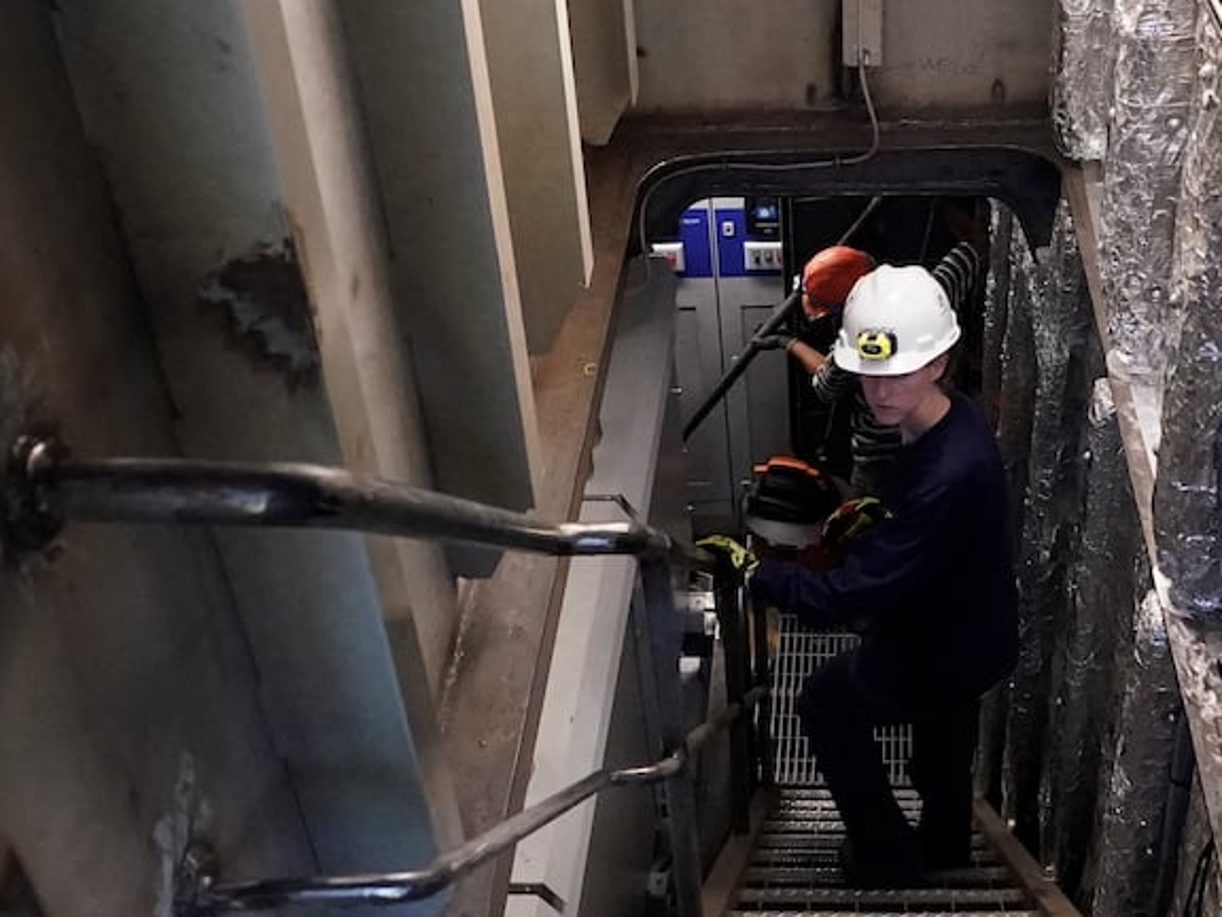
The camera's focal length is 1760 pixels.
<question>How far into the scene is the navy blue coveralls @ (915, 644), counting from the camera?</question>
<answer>15.2 ft</answer>
